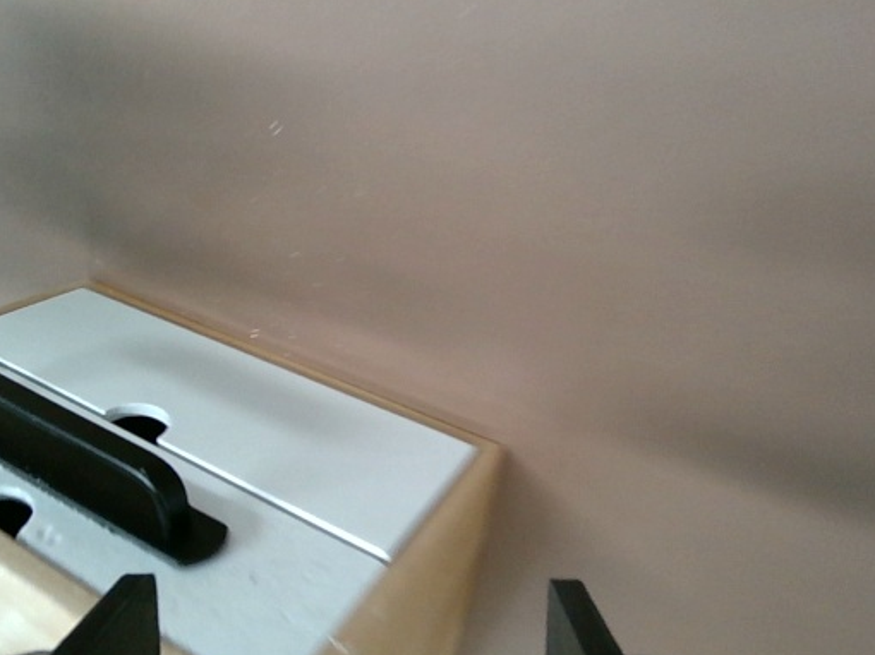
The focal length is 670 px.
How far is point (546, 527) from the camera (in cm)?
38.2
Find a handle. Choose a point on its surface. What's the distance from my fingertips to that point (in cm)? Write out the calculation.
Where the fingertips would meet: pixel (358, 592), depth ≈ 16.4 cm
Handle: pixel (76, 458), depth ≈ 29.1 cm
Ahead = object depth - fingertip depth = 29.1 - 16.4 = 12.7 cm
Right of the fingertips ≈ -13.3 cm
Down from the fingertips ≈ -1.2 cm
Distance = √(ahead² + right² + down²) = √(12.7² + (-13.3)² + (-1.2)²) = 18.4 cm
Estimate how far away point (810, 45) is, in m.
0.239
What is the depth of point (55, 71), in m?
0.427
